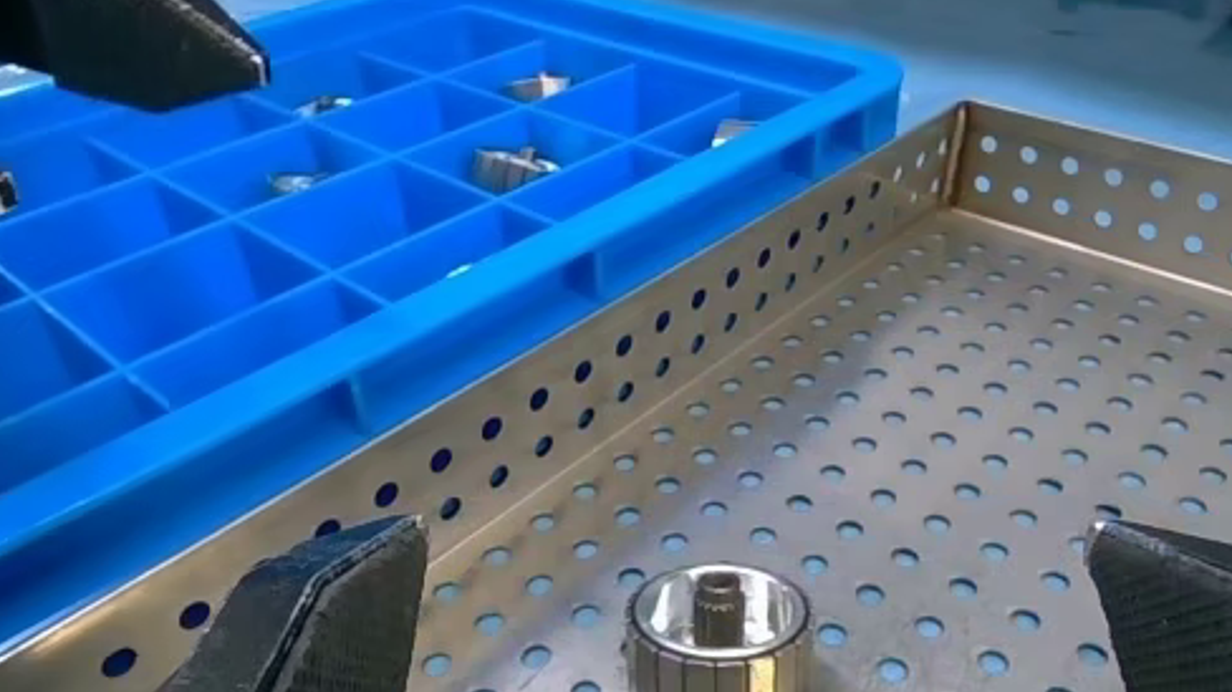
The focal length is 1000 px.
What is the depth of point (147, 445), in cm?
17.1
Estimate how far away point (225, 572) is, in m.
0.18
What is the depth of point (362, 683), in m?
0.08
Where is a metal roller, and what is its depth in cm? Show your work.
Position in the image: (718, 662)
Edges: (627, 661), (809, 661)
Apparent size = 809 - 627 = 182 px
True size ≈ 3.4 cm
Distance from the camera = focal length * true size / apparent size = 1000 * 3.4 / 182 = 18.7 cm
